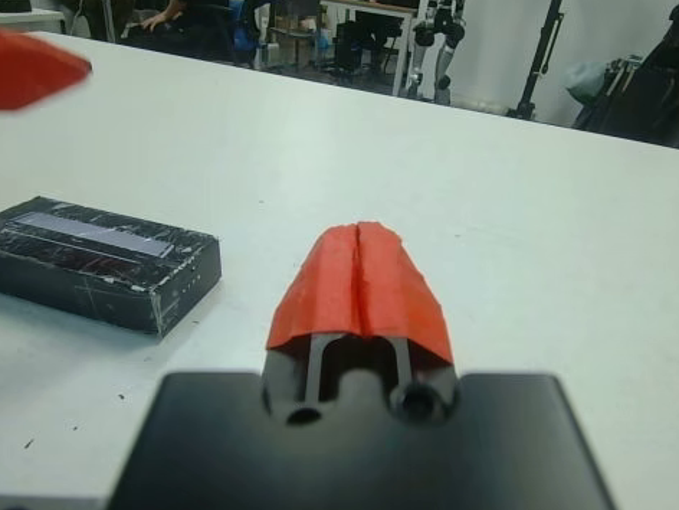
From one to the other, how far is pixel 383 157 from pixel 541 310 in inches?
9.36

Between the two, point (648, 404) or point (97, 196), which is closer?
point (648, 404)

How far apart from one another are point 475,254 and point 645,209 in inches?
8.40

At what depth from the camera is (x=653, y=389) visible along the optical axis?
0.197 metres

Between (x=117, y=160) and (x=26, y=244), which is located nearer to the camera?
(x=26, y=244)

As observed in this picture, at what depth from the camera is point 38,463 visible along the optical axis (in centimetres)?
14.3

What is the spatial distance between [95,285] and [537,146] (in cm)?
49.2

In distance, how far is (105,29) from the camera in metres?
2.944

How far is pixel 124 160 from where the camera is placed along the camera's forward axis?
1.177ft

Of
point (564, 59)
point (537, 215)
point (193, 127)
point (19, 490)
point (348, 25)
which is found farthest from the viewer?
point (348, 25)

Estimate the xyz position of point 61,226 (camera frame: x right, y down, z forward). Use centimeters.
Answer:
(-14.1, -1.4, 22.2)

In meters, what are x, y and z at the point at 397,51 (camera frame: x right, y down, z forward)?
(0.442, -1.534, 3.296)

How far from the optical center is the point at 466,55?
3.053 m

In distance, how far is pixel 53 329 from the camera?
0.639ft

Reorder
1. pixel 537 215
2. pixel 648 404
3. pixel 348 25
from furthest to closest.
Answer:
pixel 348 25 > pixel 537 215 > pixel 648 404

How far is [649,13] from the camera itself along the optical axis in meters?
2.506

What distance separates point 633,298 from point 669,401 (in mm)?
85

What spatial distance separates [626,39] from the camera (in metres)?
2.606

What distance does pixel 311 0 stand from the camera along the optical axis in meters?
2.981

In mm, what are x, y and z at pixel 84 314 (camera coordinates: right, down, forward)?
(-118, 28, 201)

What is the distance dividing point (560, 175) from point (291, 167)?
276 mm

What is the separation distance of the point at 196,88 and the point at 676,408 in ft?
1.916

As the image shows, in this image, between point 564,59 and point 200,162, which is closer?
point 200,162
